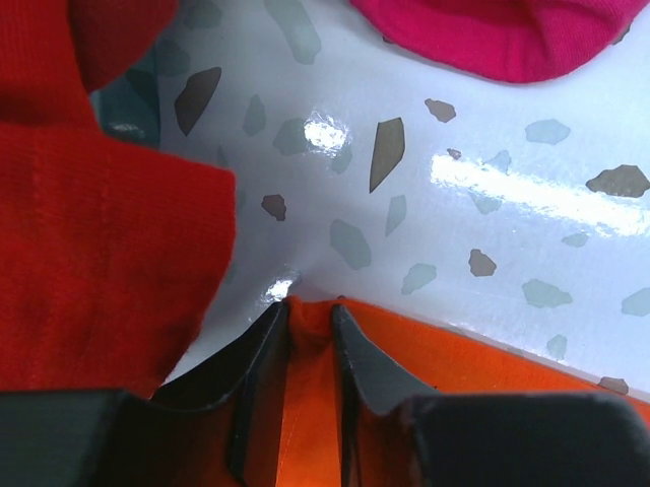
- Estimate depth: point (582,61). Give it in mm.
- 120 mm
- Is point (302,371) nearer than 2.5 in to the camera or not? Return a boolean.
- false
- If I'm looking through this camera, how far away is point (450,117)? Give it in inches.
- 5 in
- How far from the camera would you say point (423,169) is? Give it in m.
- 0.14 m
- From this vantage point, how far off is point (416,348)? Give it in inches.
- 6 in
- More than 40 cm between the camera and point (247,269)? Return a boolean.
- false
